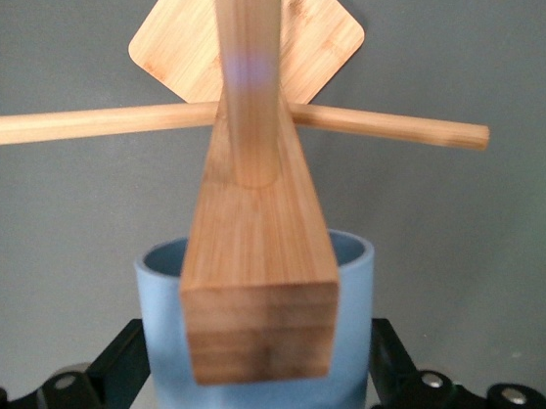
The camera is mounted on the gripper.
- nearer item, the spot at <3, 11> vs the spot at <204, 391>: spot at <204, 391>
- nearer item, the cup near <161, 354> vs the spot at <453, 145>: cup near <161, 354>
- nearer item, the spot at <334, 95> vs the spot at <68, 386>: spot at <68, 386>
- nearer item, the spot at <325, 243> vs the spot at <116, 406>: spot at <325, 243>
